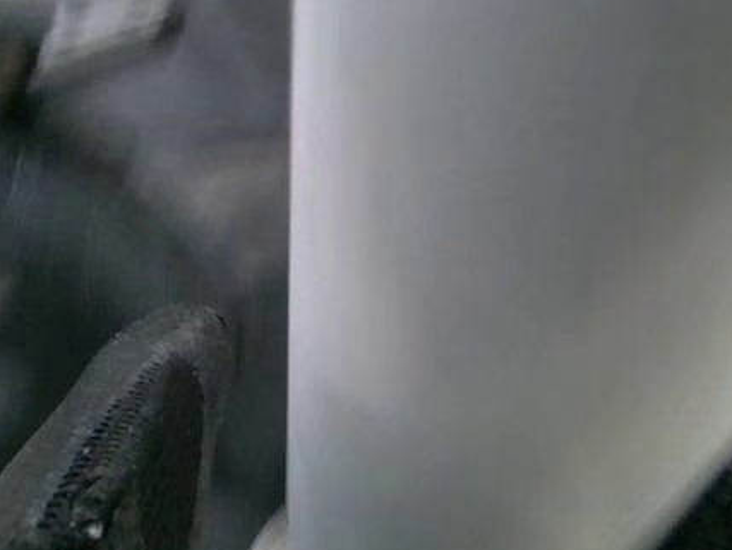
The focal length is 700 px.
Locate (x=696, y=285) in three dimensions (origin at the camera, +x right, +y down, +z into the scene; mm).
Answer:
(25, 1, 53)

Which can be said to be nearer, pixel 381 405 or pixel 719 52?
pixel 719 52

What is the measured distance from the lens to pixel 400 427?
0.064 metres

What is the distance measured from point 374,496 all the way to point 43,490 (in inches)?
1.22

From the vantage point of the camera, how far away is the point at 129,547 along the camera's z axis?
0.064m

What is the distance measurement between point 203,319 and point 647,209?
0.183ft

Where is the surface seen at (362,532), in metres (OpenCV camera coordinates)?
(0.000, 0.027, 0.075)

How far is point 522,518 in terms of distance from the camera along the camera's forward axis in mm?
65

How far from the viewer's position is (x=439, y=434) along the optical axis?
0.062 meters

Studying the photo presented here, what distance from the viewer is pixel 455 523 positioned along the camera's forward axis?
0.066 meters

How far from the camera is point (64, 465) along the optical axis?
2.44 inches

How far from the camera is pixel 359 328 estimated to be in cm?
6.1

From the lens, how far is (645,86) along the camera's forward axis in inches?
1.78

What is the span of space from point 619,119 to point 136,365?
54mm

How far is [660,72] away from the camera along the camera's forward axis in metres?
0.045

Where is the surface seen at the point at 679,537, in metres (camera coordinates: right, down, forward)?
(0.030, 0.025, 0.069)

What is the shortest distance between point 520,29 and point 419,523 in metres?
0.047

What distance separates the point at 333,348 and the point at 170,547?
29 millimetres
